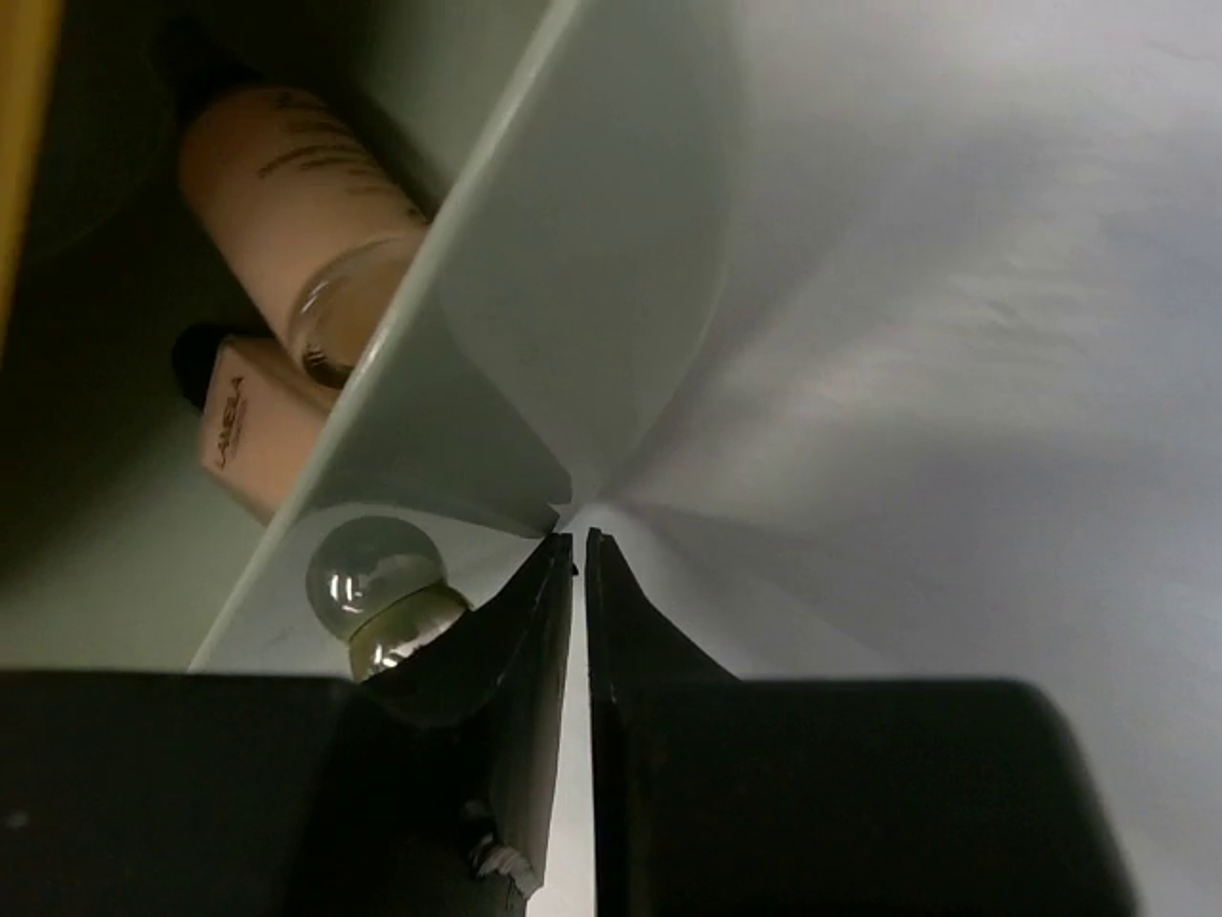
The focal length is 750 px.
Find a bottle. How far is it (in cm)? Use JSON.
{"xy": [312, 228], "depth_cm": 13.9}
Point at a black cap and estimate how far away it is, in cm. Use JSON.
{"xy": [197, 67], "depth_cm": 15.9}
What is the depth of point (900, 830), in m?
0.030
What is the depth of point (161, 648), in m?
0.189
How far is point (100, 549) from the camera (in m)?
0.185
